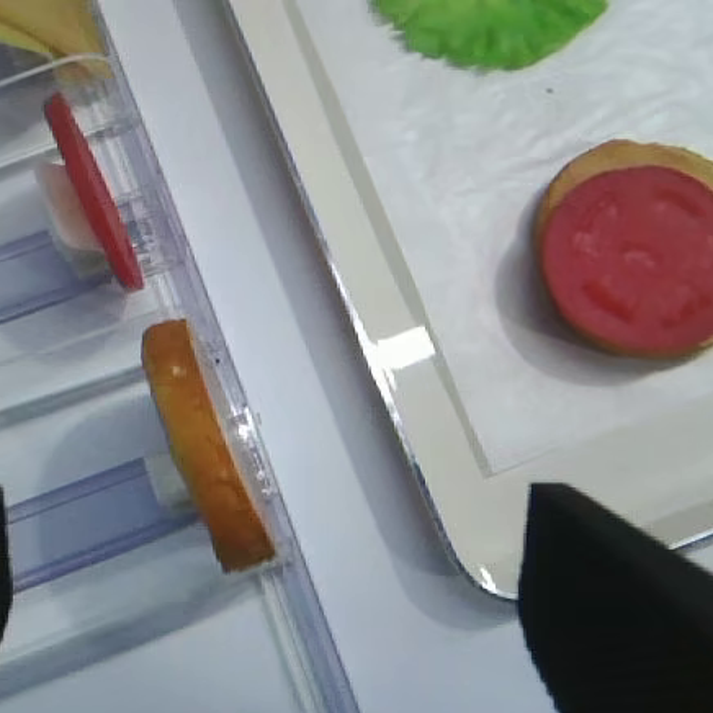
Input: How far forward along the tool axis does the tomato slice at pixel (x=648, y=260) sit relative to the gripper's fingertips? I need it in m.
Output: Approximately 0.217 m.
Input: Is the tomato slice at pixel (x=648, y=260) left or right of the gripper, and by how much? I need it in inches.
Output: Estimate: 6.3 in right.
